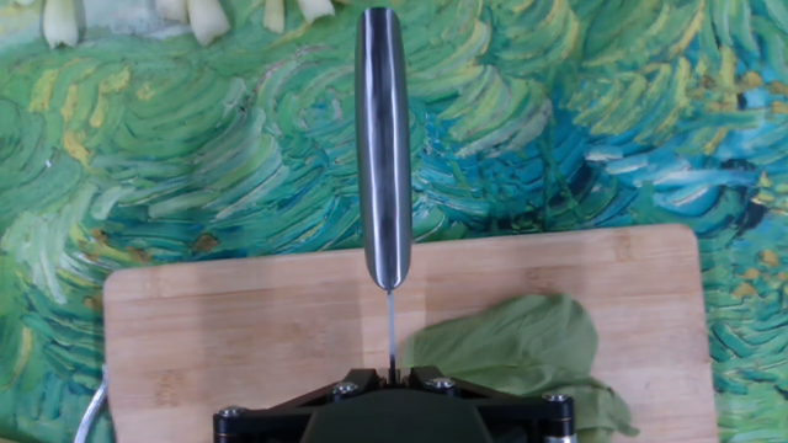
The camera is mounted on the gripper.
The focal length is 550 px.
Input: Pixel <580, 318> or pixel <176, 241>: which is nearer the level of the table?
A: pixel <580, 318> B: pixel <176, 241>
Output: B
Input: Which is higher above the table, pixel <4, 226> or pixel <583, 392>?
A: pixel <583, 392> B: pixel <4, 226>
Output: A
